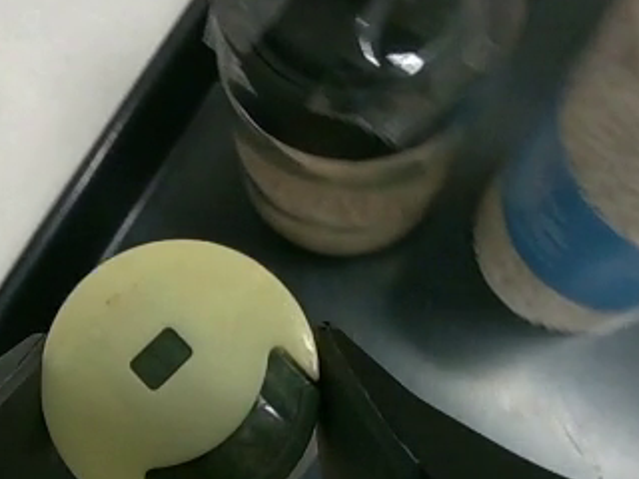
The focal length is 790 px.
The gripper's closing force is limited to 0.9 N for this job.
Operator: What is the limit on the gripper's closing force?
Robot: The closing force is limited to 0.9 N.
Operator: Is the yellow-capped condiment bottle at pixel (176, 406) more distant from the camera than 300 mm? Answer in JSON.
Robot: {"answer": false}
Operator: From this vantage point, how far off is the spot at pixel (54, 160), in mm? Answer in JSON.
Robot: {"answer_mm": 262}
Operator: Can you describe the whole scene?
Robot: A gripper is positioned around a pale yellow piece with a dark part beside it. Beyond it, a container with a dark top and clear plastic around it stands on a dark surface, with a blurry tan item with a blue band to the right. A pale surface shows in the upper left corner.
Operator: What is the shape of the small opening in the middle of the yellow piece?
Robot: It is roughly square.
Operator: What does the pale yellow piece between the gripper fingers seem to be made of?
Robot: Smooth, hard plastic
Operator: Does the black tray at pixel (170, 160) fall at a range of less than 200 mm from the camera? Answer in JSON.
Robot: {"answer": false}
